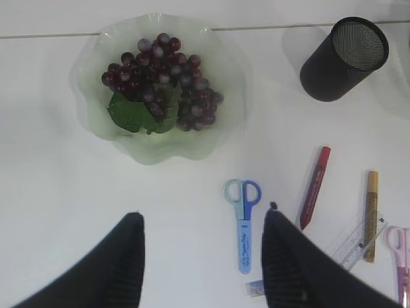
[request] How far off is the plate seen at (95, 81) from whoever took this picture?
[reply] 18 inches
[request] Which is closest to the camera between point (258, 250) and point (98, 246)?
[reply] Point (98, 246)
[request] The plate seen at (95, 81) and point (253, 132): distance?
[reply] 9 inches
